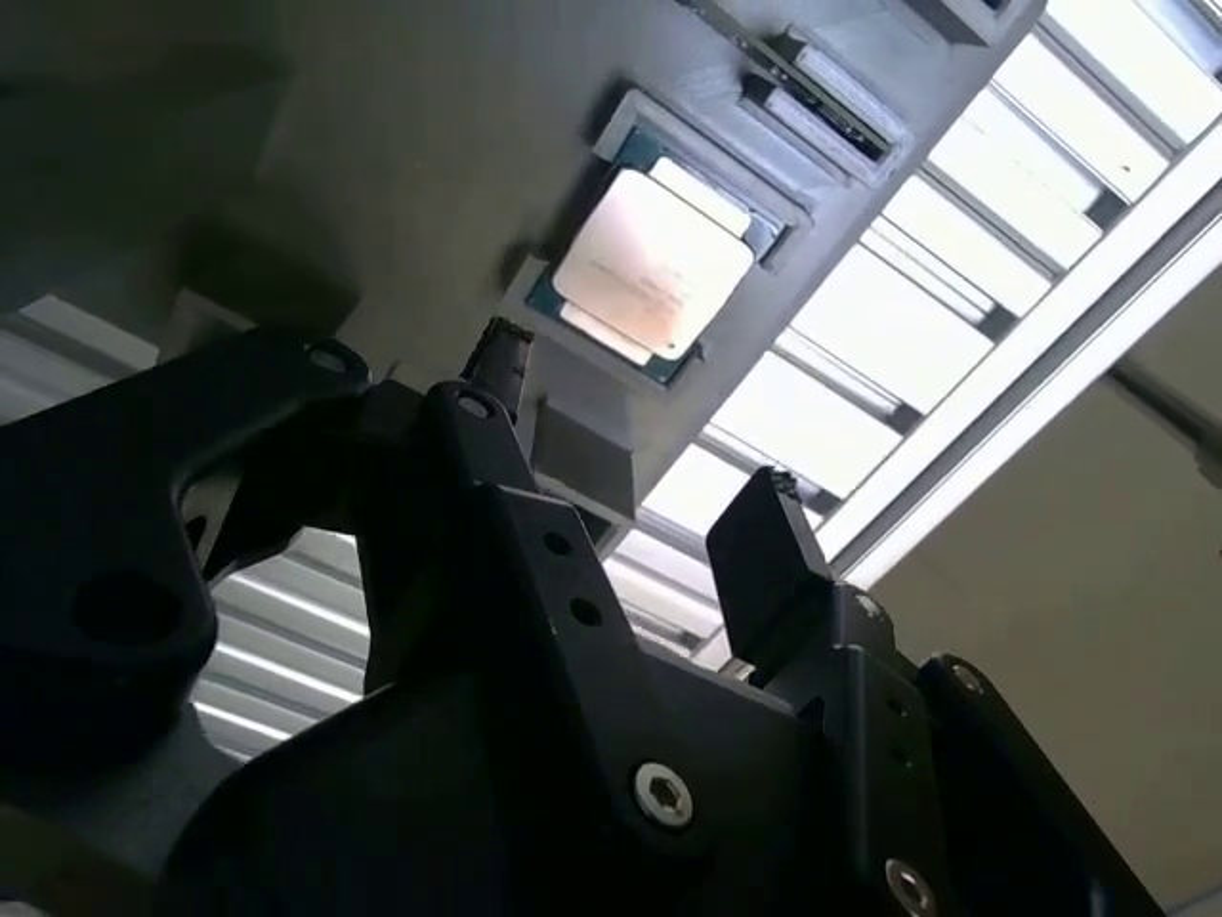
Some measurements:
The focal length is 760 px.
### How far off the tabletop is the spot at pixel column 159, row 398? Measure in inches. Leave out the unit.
5.3

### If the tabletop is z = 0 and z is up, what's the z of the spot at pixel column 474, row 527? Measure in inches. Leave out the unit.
5.5

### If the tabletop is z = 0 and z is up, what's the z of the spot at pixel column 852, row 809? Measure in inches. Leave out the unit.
6.6

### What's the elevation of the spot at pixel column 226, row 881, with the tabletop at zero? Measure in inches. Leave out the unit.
7.1

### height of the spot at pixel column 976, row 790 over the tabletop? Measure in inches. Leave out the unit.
6.0

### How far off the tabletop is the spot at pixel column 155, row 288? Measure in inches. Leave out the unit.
0.0

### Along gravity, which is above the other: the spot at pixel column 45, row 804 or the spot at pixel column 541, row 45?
spot at pixel column 45, row 804

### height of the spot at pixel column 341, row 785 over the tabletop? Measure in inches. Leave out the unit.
6.7

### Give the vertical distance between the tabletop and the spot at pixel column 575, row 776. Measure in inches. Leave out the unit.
6.7

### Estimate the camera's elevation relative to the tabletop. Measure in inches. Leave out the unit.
8.1

